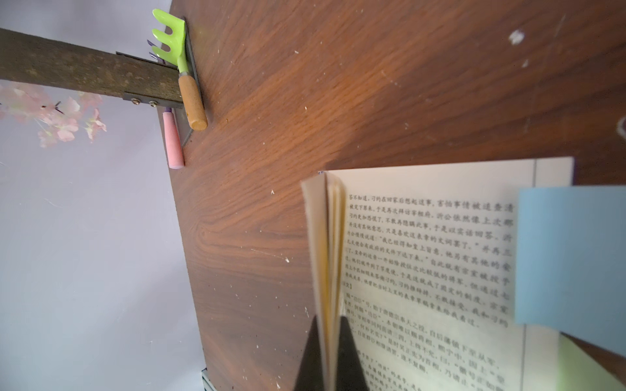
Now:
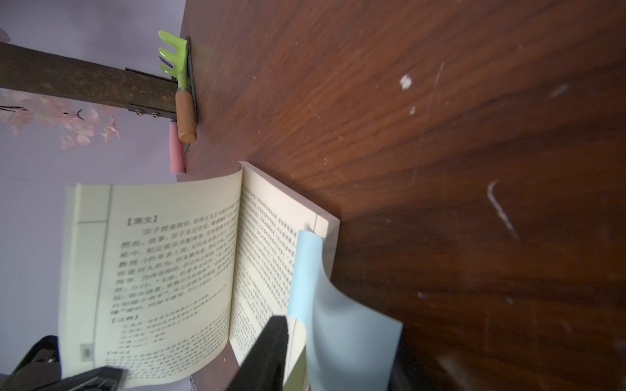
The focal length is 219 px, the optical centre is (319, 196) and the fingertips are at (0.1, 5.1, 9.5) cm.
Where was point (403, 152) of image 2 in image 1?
[513, 104]
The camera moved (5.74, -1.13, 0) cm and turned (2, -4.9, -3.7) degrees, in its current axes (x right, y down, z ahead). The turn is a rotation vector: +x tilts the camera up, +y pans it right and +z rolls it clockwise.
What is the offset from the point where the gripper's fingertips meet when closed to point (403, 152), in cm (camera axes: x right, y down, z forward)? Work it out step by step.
In image 1: (513, 104)
Lens distortion: small
With the camera's turn undone = (513, 104) rotated by (-2, 4.9, 3.7) degrees = (552, 120)
Disparity in x = 552 - 403 = 149 px
Pixels from centre = 552 - 319 = 233 px
Depth = (focal length * move right - pixels from centre * move ahead) / disparity = (219 * 5.74 - 233 * 0) / 149 = (1257.06 - 0) / 149 = 1257.06 / 149 = 8.4 cm
Right of the camera = (x - centre x) * depth / focal length = (403 - 319) * 8.4 / 219 = 3.2 cm
Down from the camera = (y - centre y) * depth / focal length = (152 - 196) * 8.4 / 219 = -1.7 cm
From the fingertips = (right, down, depth) - fingertips = (3.2, -1.7, 8.4) - (0.1, 5.1, 9.5) = (3.1, -6.8, -1.1) cm
Is that point where the fingertips would close? no
